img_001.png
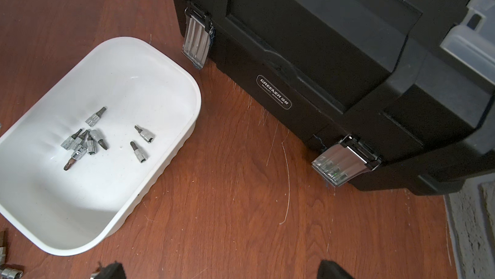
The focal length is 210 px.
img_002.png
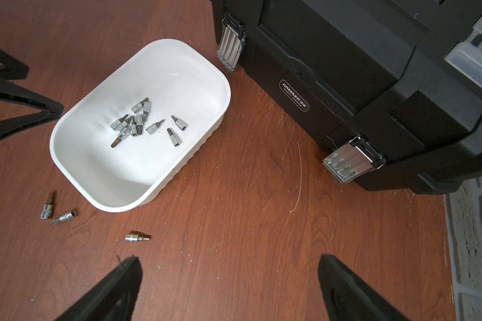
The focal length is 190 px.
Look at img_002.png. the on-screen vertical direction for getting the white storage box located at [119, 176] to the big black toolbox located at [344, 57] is up
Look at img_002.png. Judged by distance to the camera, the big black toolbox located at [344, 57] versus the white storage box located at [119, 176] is closer.
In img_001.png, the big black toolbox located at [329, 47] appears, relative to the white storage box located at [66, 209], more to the right.
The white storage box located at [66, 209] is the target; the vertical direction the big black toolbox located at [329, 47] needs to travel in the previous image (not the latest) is down.
